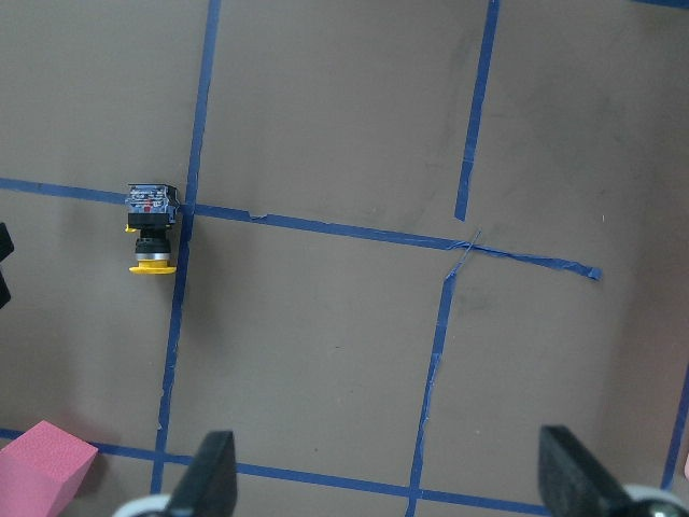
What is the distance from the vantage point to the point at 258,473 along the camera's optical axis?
0.474m

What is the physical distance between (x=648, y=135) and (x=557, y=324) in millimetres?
186

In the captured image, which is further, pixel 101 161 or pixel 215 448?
pixel 101 161

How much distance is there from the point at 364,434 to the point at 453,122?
11.71 inches

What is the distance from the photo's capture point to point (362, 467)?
472 millimetres

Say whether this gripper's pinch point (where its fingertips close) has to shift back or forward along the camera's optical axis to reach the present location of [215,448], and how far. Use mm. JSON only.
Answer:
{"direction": "back", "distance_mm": 28}

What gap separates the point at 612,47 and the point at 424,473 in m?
0.419

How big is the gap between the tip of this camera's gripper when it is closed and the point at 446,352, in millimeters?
313

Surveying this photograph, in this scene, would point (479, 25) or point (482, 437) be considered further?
point (482, 437)

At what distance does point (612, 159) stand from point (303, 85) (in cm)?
28.2

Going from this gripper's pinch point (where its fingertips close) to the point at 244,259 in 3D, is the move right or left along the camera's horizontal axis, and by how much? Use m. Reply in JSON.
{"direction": "left", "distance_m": 0.104}

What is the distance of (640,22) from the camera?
0.432 m

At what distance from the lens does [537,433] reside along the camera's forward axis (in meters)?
0.468

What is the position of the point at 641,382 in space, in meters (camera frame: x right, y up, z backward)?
(0.274, -0.114, -0.462)

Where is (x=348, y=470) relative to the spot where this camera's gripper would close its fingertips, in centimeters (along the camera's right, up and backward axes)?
(-1.0, -14.1, -31.2)

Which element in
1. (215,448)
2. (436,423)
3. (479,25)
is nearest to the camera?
(215,448)

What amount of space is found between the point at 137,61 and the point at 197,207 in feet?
0.451

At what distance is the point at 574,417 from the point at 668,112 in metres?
0.287

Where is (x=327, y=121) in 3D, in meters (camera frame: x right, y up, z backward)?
(-0.016, 0.123, -0.443)

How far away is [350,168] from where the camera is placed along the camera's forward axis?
0.447 m

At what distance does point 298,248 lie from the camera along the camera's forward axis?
45.4cm

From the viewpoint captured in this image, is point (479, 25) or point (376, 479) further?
point (376, 479)

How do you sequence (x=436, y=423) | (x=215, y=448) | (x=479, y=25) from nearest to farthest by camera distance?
1. (x=215, y=448)
2. (x=479, y=25)
3. (x=436, y=423)

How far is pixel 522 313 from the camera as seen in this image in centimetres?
45.7

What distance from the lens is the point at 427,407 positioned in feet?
1.530

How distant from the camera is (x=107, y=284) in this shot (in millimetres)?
461

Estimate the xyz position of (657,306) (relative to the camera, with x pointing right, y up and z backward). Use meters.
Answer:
(0.284, -0.042, -0.455)
